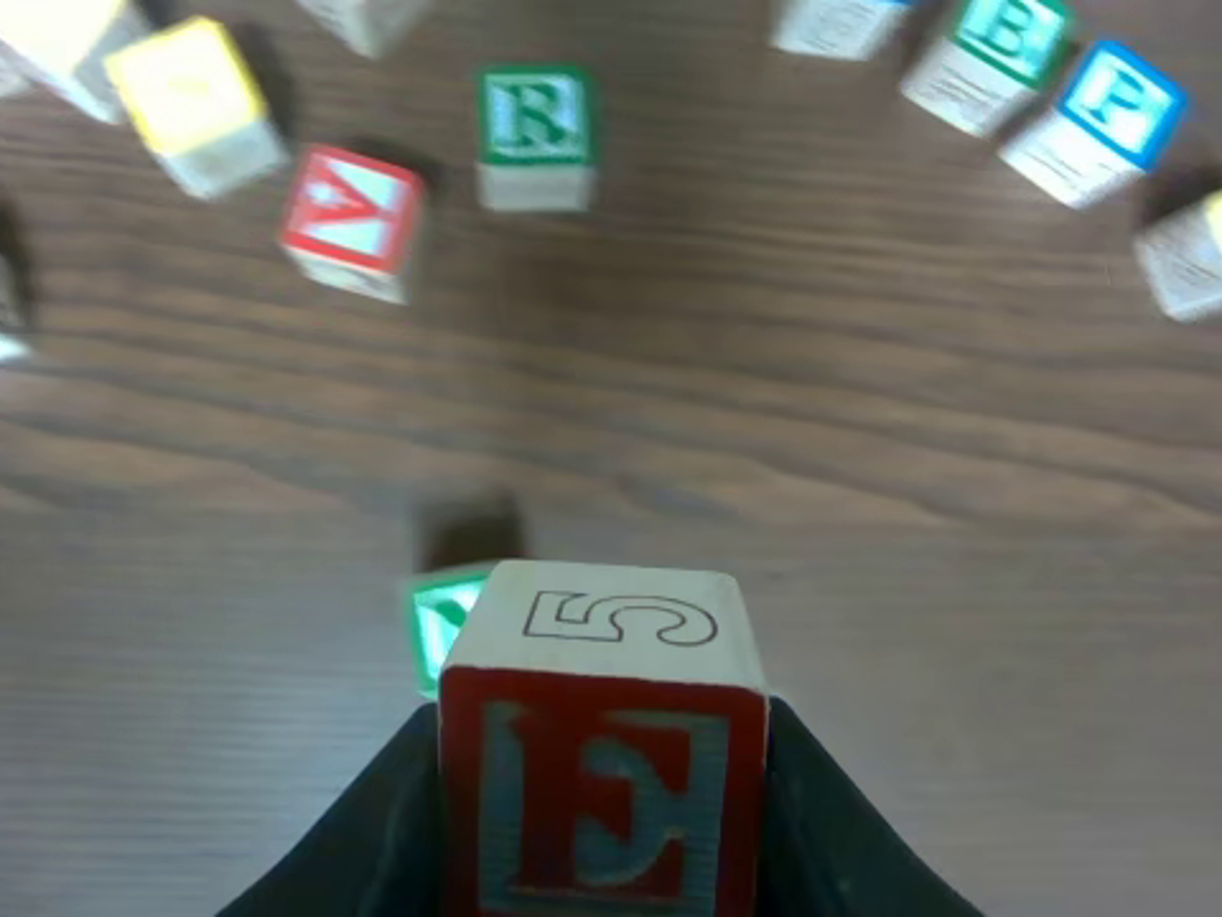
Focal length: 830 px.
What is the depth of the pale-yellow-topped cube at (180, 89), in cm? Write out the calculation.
True size: about 3.2 cm
Edges: (130, 115), (240, 60)
Apparent size = sqrt((240 - 130)^2 + (115 - 60)^2) = 123 px
Distance from the camera = focal length * true size / apparent size = 830 * 3.2 / 123 = 21.6 cm
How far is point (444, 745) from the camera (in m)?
0.075
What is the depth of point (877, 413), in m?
0.258
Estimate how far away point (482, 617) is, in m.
0.085
